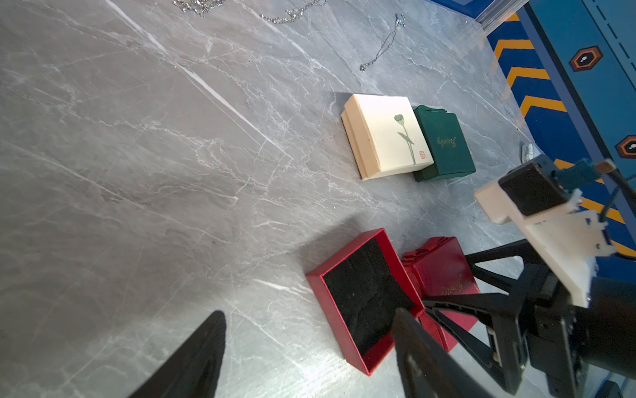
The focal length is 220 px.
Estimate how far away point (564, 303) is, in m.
0.148
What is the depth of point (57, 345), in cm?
13.1
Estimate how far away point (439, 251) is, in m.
0.252
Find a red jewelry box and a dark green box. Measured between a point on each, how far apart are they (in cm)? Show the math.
Red jewelry box: at (438, 270), depth: about 24.4 cm
Dark green box: at (440, 127), depth: about 29.8 cm
Offset across the image: about 16.5 cm
Depth offset = 29.8 - 24.4 = 5.4 cm
Total distance = sqrt(offset across the image^2 + depth offset^2) = sqrt(16.5^2 + 5.4^2) = 17.4 cm
